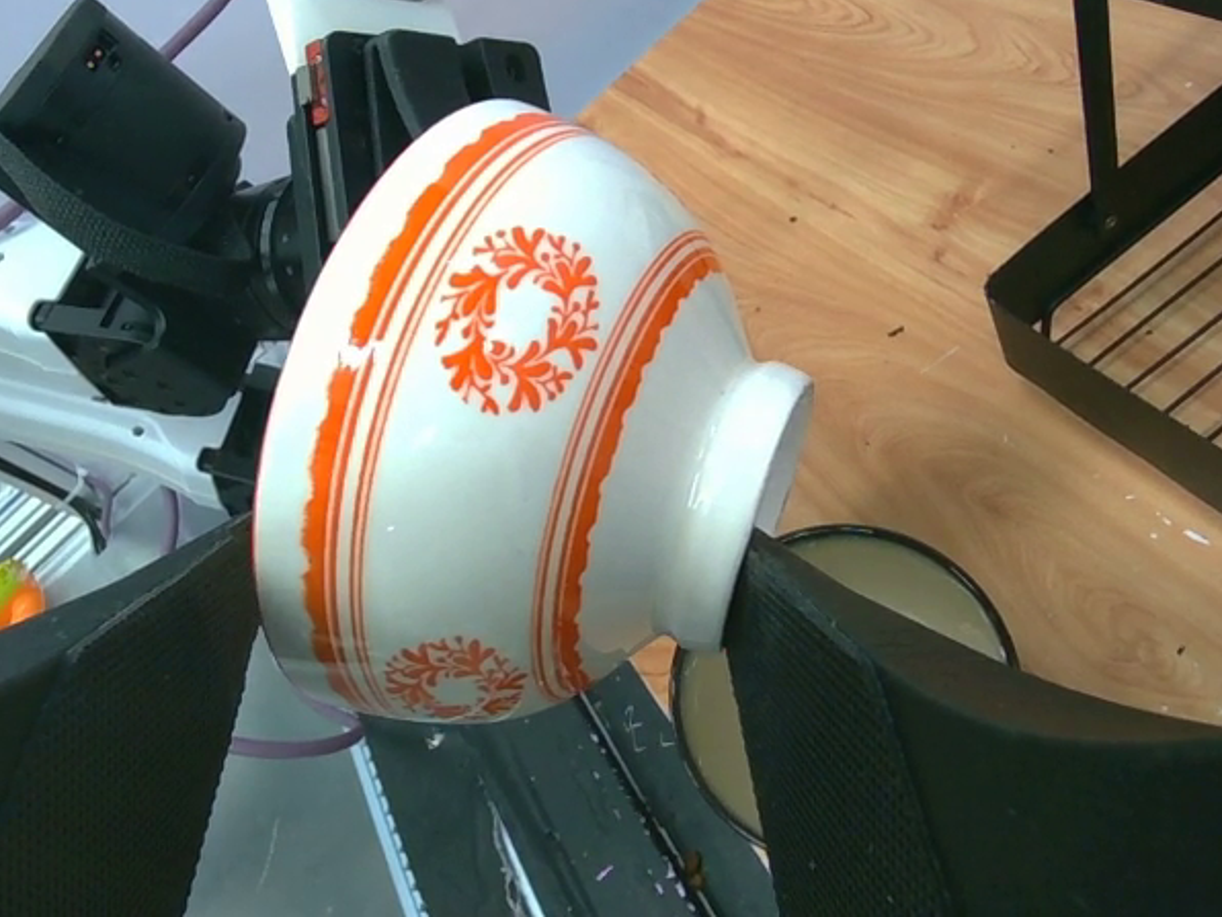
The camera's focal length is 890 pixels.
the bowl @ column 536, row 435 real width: 68 mm.
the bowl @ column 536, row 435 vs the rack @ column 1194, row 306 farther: The rack.
